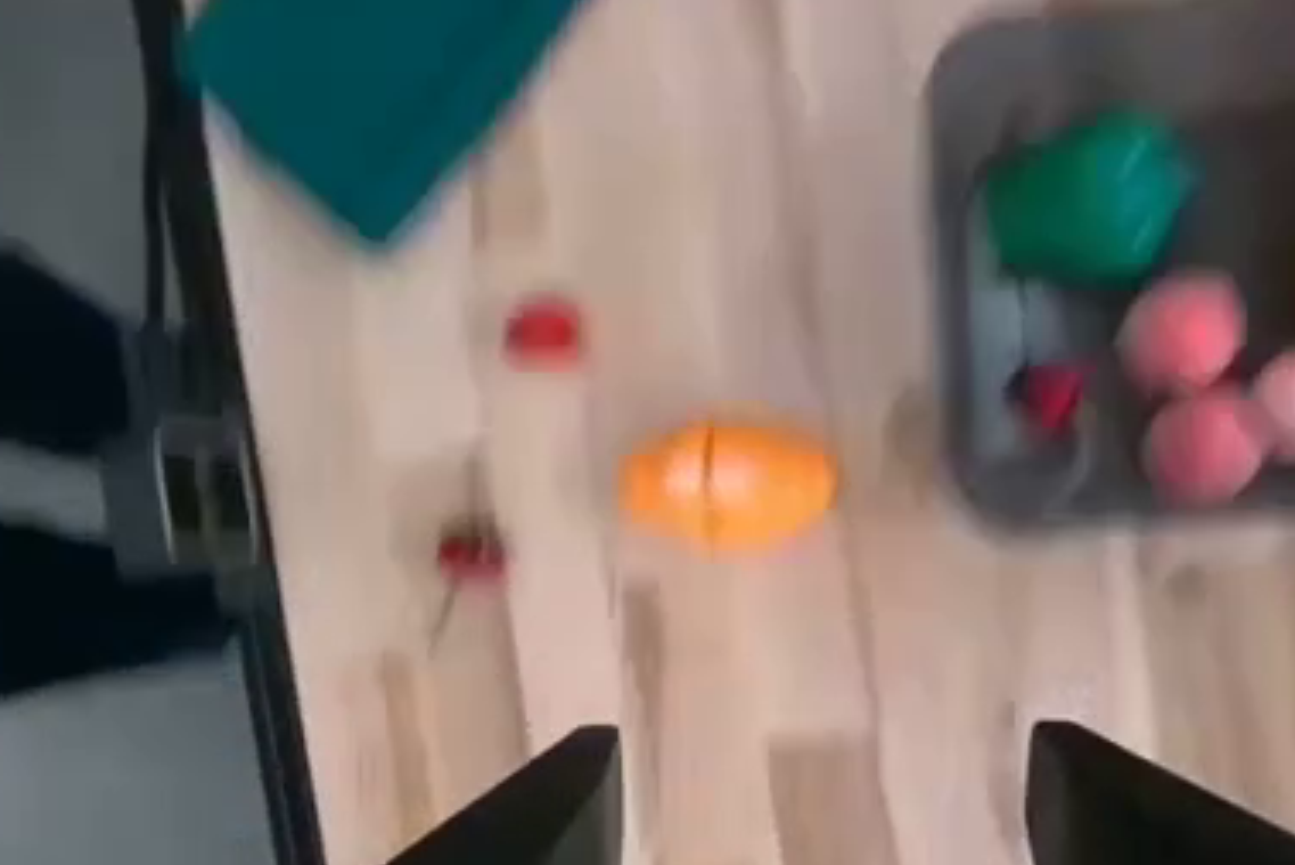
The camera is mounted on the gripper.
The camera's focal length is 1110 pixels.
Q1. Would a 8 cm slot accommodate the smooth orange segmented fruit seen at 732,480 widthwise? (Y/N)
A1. Y

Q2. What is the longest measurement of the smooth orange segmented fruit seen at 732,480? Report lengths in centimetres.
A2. 7.0 cm

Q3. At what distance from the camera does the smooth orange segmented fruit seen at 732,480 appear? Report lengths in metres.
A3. 0.357 m

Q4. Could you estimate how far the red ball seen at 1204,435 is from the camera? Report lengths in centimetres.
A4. 33.1 cm

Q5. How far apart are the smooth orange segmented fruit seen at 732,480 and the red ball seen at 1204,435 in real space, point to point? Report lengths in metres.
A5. 0.144 m

